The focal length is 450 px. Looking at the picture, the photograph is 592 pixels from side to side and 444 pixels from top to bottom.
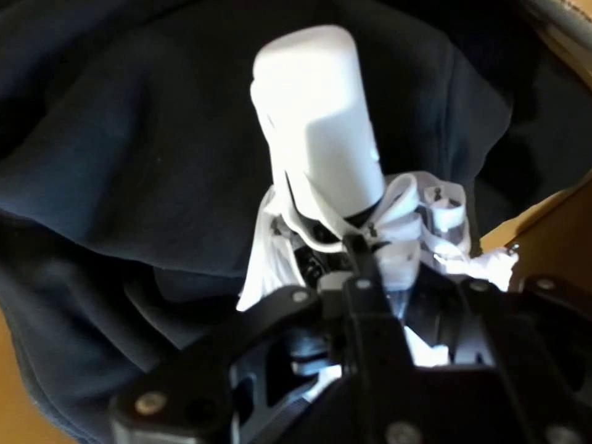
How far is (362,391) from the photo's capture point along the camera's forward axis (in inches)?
3.14

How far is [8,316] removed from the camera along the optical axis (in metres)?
0.226

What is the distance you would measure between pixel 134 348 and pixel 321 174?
0.135 metres

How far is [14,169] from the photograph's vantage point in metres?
0.179

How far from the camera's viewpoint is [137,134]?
0.189m

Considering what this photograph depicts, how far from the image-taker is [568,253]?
0.393m

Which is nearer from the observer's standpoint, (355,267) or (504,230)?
(355,267)

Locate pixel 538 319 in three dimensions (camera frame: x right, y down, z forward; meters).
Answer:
(0.060, 0.024, 0.113)

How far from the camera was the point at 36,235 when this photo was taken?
0.220 meters

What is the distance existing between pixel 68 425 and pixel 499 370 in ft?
0.788

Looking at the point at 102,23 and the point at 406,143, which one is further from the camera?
the point at 406,143

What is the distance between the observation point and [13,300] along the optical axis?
0.712 ft

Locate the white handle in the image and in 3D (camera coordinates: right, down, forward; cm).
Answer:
(322, 124), at (0.9, -3.2, 15.0)

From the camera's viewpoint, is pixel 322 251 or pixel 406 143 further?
pixel 406 143

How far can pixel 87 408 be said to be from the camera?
240 millimetres

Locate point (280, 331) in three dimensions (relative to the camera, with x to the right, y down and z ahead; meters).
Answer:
(-0.004, 0.026, 0.107)

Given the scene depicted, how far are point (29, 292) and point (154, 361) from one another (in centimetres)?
6.8
